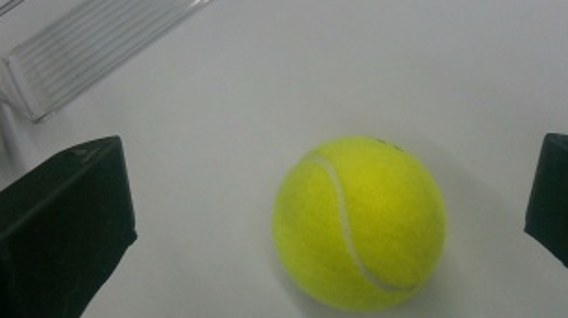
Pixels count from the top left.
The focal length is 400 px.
Planning a pinch grasp on the ball: how wide is it in centimeters?
6.1 centimeters
Camera distance of the ball in centimeters?
12.8 centimeters
